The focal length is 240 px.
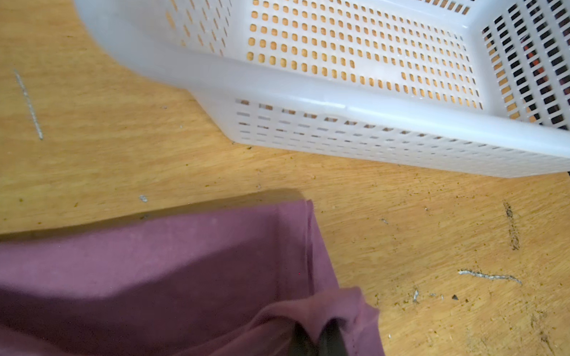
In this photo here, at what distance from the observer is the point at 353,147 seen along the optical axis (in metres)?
0.163

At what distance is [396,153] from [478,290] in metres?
0.128

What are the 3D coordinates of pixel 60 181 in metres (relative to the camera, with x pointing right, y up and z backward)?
(-0.135, -0.003, -0.159)

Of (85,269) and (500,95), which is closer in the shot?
(85,269)

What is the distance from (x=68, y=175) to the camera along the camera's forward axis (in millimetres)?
161

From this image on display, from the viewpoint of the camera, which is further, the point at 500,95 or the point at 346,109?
the point at 500,95

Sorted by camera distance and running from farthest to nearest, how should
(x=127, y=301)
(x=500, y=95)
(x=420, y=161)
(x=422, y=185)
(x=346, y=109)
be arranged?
(x=500, y=95)
(x=422, y=185)
(x=420, y=161)
(x=127, y=301)
(x=346, y=109)

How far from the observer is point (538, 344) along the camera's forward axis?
0.174 meters

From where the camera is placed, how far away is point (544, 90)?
0.217 m

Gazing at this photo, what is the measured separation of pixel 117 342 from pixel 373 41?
308mm

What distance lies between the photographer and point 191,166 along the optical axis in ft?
0.580

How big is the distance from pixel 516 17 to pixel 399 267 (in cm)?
29.1

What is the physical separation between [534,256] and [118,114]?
1.198ft

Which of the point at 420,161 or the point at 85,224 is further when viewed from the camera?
the point at 420,161

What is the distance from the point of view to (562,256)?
20.9cm

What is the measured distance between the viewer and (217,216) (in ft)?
0.528

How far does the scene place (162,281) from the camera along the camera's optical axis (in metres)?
0.143

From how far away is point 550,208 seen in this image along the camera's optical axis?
8.99 inches

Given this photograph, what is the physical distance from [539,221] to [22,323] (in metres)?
0.395

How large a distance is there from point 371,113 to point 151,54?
7.4cm

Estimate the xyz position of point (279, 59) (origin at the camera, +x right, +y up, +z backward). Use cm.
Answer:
(-0.4, 9.7, -22.0)

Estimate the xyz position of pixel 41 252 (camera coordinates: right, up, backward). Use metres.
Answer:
(-0.128, -0.037, -0.138)

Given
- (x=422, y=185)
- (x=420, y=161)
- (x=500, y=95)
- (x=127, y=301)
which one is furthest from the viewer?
(x=500, y=95)
